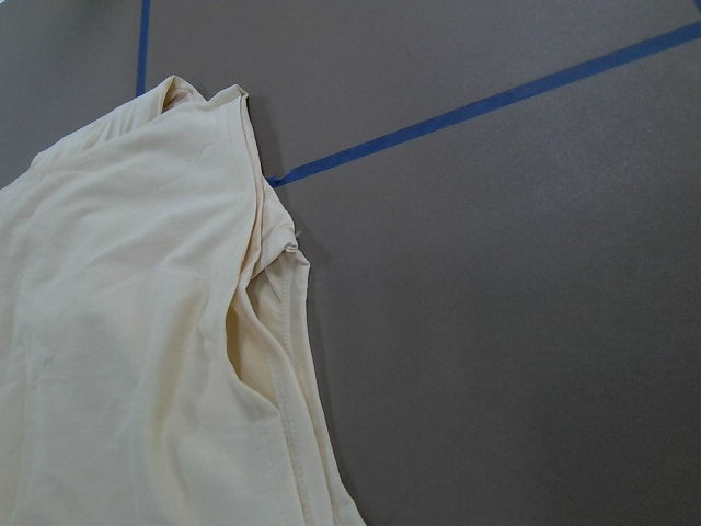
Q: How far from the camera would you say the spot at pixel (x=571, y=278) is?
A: 0.251 metres
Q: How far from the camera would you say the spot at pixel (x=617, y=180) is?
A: 0.258 metres
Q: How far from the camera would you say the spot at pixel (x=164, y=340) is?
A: 0.320 metres
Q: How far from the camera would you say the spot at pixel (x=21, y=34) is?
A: 0.577 metres
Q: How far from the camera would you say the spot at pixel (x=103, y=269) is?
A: 0.364 metres
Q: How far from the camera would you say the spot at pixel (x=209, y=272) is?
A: 0.339 metres
